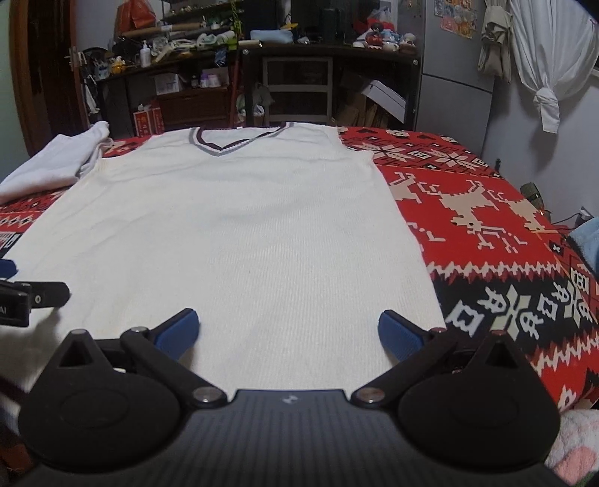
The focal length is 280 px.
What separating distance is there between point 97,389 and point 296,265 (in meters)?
0.161

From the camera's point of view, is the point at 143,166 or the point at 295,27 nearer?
the point at 143,166

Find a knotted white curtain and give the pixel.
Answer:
(543, 75)

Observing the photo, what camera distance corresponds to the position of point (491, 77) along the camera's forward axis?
3.498ft

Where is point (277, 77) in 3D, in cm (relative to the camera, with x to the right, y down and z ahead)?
(-8.7, -113.8, 159.8)

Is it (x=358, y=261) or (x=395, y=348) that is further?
(x=358, y=261)

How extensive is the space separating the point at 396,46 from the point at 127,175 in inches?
61.02

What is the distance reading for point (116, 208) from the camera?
0.265 metres

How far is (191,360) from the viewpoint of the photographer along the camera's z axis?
0.451 ft

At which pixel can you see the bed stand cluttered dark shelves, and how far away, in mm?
[232, 75], 1406 mm

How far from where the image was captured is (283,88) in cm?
162.5

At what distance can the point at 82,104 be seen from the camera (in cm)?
132.7

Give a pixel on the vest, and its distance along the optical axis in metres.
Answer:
[243,232], 0.229 metres

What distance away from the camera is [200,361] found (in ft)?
0.451

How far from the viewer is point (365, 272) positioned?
0.637ft

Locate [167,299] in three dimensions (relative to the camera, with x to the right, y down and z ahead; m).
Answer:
(-0.082, 0.034, 0.171)

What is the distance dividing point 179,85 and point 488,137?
2040mm

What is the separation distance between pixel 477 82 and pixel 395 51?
0.525m

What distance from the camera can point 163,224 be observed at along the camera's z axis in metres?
0.238

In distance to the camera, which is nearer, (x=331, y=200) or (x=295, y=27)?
(x=331, y=200)
